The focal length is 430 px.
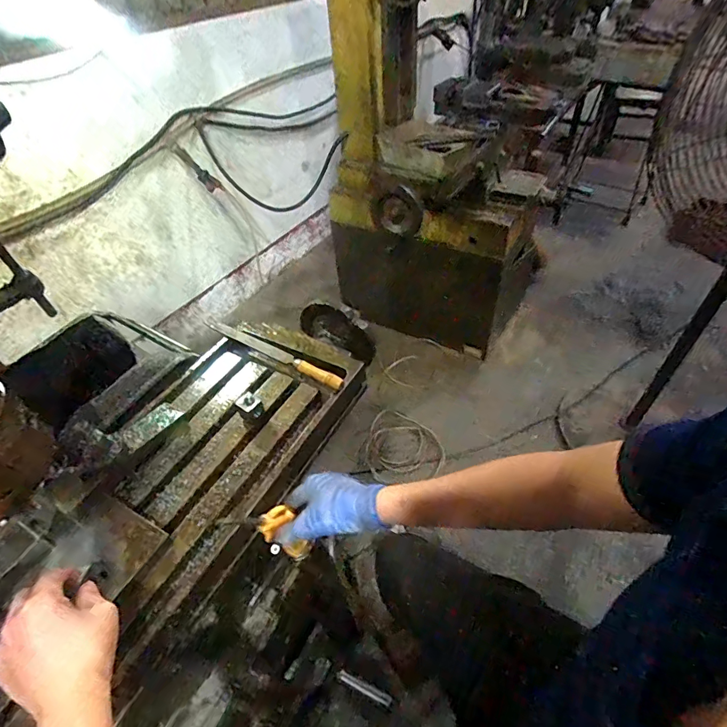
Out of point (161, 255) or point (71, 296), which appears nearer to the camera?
point (71, 296)

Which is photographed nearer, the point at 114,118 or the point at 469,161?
the point at 469,161

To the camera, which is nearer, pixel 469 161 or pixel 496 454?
pixel 469 161

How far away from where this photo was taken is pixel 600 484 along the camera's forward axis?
1.314 feet

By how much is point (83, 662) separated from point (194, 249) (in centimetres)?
182.5

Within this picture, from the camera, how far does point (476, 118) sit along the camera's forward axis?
137.1cm

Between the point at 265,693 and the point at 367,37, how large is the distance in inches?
65.27

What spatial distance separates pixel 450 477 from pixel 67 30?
1799 millimetres

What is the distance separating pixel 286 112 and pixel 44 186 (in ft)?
4.012

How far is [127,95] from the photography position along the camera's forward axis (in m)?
1.490

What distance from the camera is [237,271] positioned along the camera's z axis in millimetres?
2149

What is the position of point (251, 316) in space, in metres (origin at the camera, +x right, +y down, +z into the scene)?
(-0.591, -0.249, 2.251)

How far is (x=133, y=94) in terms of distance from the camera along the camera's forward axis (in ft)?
4.915

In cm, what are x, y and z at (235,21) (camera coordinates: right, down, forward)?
(-49.1, -131.0, 163.6)

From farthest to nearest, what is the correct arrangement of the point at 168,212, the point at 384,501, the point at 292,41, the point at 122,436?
the point at 292,41
the point at 168,212
the point at 122,436
the point at 384,501

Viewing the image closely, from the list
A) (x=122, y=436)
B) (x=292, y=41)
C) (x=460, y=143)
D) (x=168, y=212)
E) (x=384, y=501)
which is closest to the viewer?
(x=384, y=501)

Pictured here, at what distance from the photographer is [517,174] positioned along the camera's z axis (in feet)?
4.679

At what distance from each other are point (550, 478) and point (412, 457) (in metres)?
1.118

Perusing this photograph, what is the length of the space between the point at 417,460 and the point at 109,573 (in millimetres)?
1179

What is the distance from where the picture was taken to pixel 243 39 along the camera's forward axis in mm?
1705

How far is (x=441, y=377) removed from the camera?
6.070 feet

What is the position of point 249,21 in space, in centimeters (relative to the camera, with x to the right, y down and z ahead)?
(-44.3, -133.4, 166.4)

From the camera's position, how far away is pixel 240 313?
221.1 centimetres
